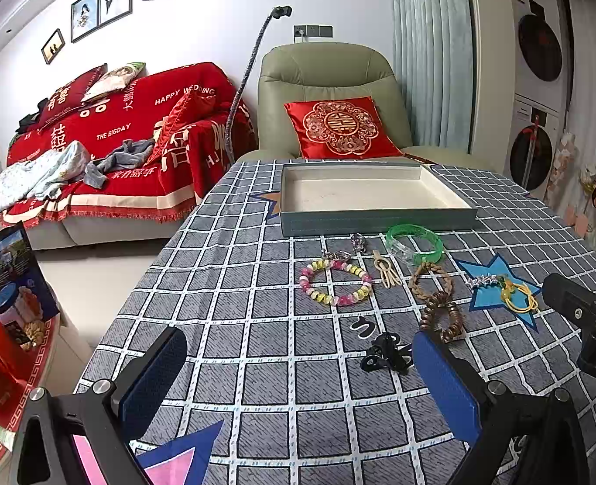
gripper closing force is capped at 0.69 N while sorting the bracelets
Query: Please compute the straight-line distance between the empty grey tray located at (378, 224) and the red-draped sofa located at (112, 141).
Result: 1.835 meters.
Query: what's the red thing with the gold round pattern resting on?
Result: the green armchair
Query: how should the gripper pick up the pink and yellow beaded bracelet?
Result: pinch it gently on one side of the loop and lift slowly so the string doesn't get strained.
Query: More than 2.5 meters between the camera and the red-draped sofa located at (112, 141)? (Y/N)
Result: N.
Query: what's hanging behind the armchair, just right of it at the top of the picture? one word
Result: curtain
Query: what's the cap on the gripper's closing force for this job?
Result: 0.69 N
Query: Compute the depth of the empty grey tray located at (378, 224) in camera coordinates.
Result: 0.341 meters.
